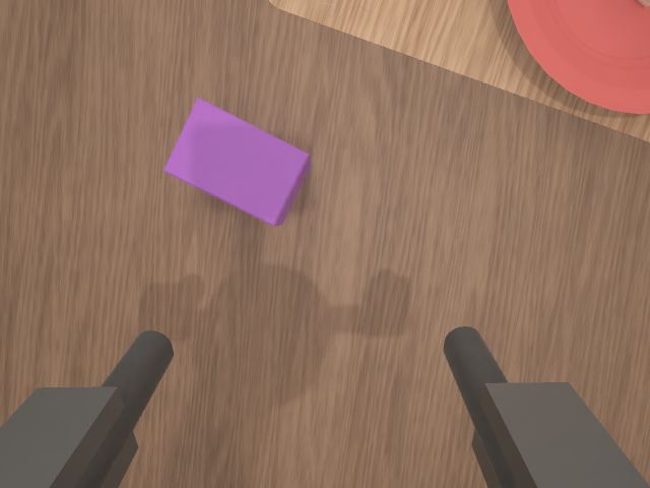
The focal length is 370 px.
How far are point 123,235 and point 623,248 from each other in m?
0.324

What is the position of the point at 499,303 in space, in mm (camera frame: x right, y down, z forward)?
(115, 39, 241)

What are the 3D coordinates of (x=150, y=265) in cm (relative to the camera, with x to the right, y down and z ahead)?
(-11.2, 1.4, 23.4)

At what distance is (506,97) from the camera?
23.1cm

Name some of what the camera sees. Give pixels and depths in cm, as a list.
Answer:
- block (238, 163): 18.5 cm

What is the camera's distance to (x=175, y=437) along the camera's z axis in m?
0.243

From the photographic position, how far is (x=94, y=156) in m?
0.228

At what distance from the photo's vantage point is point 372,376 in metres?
0.243

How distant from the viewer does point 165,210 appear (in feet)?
0.761

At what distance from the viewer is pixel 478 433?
10.6cm

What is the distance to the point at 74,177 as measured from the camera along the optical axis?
229 millimetres

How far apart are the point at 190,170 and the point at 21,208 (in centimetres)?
13.2

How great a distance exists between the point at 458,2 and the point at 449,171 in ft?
0.337

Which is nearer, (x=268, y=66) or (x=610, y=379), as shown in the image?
(x=268, y=66)

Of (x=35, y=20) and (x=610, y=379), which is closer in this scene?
(x=35, y=20)

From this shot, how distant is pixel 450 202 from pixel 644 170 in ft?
0.419

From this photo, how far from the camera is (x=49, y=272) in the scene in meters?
0.233
